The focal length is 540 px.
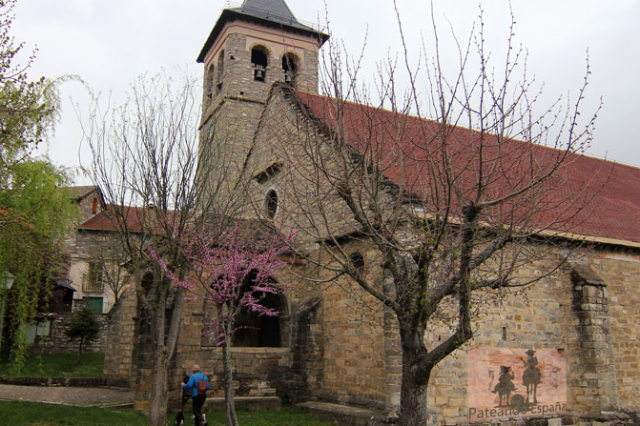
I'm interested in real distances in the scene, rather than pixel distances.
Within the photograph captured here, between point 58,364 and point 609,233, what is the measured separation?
2008 cm

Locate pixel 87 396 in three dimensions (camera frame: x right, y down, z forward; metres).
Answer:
(-6.70, 5.30, 15.18)

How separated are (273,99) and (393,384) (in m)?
9.65

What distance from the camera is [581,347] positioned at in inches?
522

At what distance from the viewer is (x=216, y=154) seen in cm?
1181

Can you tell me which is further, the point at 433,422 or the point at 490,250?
the point at 433,422

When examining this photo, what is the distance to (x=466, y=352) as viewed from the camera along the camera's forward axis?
38.8 ft

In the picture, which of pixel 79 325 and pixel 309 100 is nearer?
pixel 309 100

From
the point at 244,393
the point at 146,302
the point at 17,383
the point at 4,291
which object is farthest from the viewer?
the point at 17,383

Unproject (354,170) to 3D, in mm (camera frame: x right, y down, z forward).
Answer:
(348, -442, 5654)

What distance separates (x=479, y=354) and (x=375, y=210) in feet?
25.7

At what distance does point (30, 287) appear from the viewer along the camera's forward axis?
9.55 meters

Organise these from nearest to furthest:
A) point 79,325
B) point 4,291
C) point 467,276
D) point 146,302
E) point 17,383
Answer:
point 467,276 < point 4,291 < point 146,302 < point 17,383 < point 79,325

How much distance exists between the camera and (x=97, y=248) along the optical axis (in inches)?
1153

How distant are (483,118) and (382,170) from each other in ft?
4.33

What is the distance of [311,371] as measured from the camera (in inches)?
539

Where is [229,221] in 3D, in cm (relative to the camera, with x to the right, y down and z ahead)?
(-191, 18, 1133)

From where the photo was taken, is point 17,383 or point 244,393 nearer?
point 244,393

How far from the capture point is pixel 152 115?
36.0 ft

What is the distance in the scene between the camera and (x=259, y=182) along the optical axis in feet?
54.2

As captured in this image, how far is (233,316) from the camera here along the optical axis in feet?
26.3

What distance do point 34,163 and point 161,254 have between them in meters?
3.01

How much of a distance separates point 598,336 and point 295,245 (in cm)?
745
